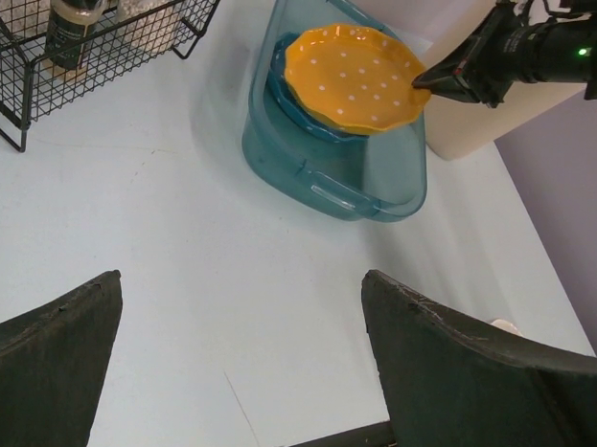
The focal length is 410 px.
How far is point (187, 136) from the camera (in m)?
0.47
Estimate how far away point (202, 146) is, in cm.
47.8
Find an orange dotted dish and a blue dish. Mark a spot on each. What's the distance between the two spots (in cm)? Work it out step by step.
Orange dotted dish: at (354, 69), depth ≈ 55.3 cm
Blue dish: at (309, 123), depth ≈ 55.3 cm
Offset across the image ≈ 9.6 cm
Depth offset = 55.3 - 55.3 = 0.0 cm
Total distance = sqrt(offset across the image^2 + depth offset^2) = sqrt(9.6^2 + 0.0^2) = 9.6 cm
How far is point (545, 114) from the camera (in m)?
0.80
